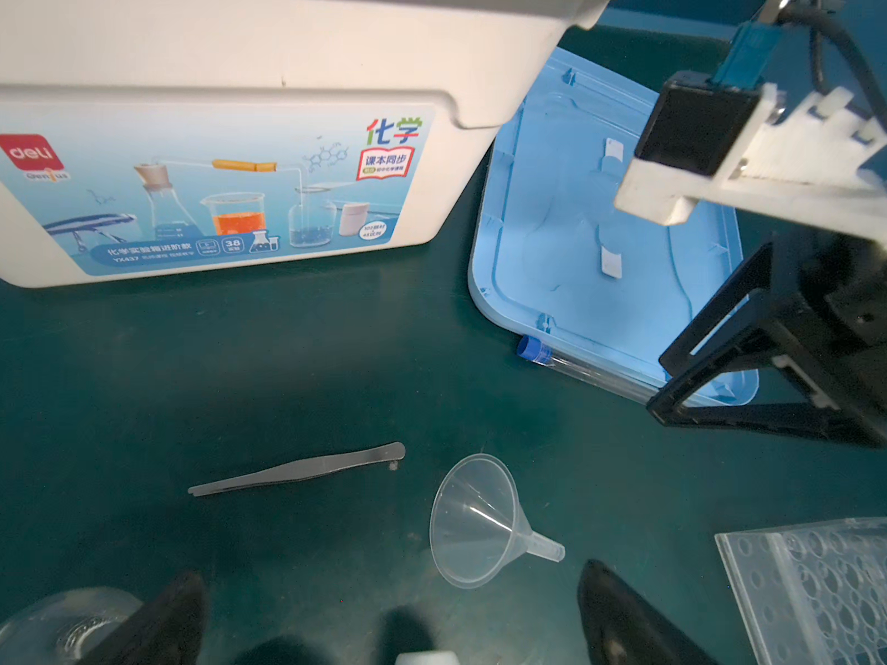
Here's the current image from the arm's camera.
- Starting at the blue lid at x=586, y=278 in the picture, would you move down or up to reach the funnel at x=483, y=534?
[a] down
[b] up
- [a]
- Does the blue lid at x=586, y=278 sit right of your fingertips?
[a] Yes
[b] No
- [a]
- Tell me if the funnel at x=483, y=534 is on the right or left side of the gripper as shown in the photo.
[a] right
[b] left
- [a]
